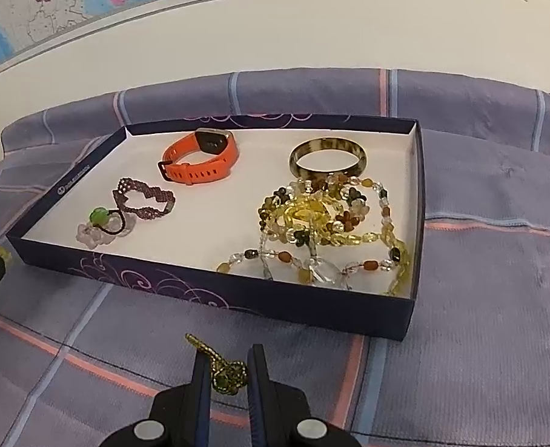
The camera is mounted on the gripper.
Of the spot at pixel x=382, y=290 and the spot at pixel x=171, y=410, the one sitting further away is the spot at pixel x=382, y=290.
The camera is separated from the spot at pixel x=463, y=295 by 7.2 inches.
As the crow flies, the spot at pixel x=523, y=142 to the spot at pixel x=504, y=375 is 11.0 inches.
